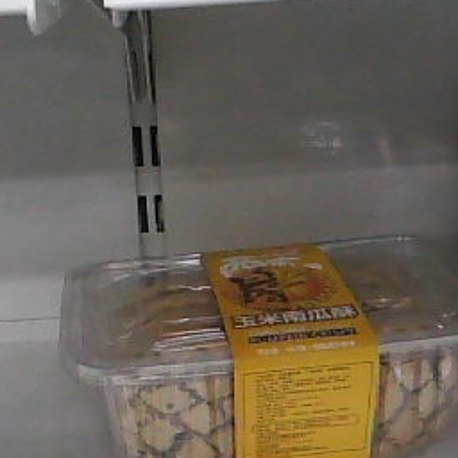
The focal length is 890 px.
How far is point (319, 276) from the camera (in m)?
0.551
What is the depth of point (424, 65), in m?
0.628
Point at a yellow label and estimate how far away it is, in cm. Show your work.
Position in the image: (303, 339)
Edges: (235, 370), (376, 346)
Apparent size = sqrt((376 - 235)**2 + (370 - 346)**2) = 143 px
True size ~ 7.6 cm
Depth = focal length * true size / apparent size = 890 * 7.6 / 143 = 47.3 cm
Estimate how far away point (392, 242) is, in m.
0.619
